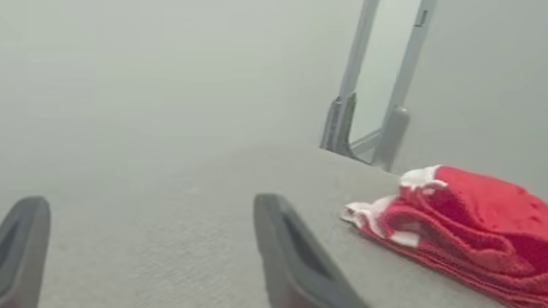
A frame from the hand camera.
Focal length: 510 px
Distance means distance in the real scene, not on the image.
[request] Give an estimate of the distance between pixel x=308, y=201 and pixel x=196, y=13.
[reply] 448 mm.
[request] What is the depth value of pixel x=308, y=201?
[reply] 487 mm.
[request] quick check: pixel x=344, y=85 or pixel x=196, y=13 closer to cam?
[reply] Pixel x=196, y=13.
